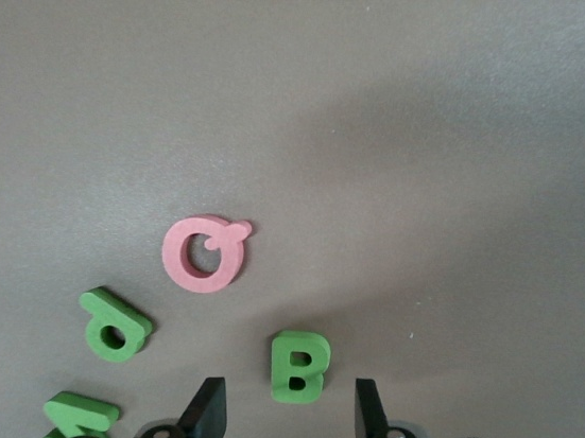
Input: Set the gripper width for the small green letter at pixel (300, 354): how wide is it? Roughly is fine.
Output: About 1 in
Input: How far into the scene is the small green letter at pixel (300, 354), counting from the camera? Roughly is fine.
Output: About 7 in
